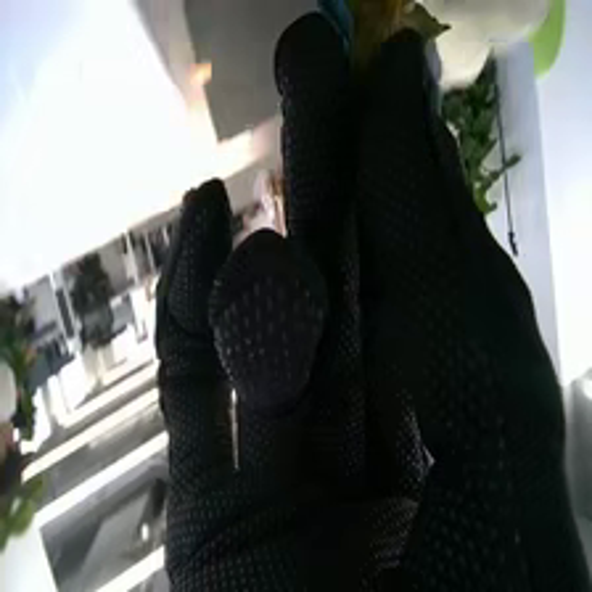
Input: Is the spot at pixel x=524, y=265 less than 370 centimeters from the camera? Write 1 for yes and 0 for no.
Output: 1
